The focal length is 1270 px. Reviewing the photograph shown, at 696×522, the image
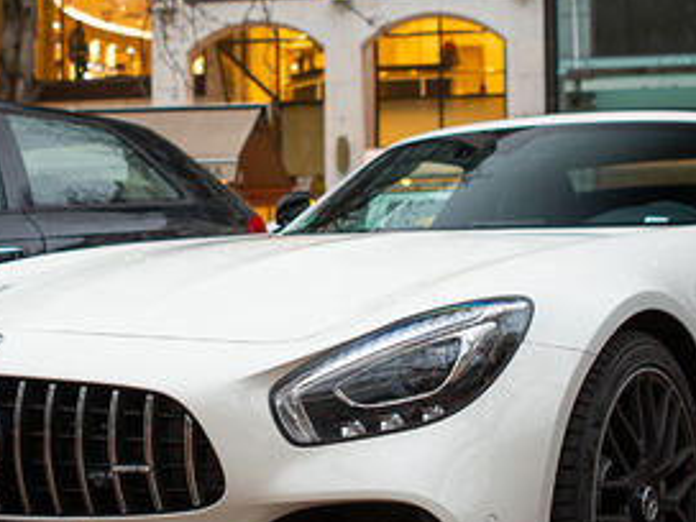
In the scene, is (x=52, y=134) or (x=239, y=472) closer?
(x=239, y=472)

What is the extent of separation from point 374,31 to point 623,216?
64.7ft

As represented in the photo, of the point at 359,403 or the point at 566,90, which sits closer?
the point at 359,403

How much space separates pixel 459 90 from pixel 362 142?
2.08m

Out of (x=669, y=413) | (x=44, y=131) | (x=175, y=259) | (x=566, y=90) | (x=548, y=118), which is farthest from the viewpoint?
(x=566, y=90)

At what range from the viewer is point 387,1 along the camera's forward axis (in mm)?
23166

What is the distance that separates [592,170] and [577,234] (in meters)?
0.61

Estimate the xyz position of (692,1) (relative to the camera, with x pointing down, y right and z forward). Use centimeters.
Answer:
(-448, 591, 2283)

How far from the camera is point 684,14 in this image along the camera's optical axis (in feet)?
74.9

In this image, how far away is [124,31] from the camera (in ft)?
83.7

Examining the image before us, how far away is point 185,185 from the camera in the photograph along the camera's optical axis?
5.77 metres

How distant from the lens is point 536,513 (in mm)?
2566

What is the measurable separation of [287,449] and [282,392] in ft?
0.38

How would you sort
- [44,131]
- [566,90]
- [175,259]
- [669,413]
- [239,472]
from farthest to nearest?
[566,90], [44,131], [175,259], [669,413], [239,472]

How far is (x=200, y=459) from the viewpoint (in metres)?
2.52

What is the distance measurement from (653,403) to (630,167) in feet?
3.91

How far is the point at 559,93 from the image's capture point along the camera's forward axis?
22888 mm

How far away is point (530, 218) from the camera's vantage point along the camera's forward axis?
12.6 feet

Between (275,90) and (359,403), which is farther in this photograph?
(275,90)

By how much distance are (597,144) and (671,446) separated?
133 centimetres

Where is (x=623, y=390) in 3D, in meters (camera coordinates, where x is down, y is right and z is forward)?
(0.28, 0.60, 2.82)

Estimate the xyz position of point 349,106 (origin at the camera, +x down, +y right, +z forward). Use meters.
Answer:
(-2.81, 0.00, 23.27)

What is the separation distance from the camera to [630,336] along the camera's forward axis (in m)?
2.94
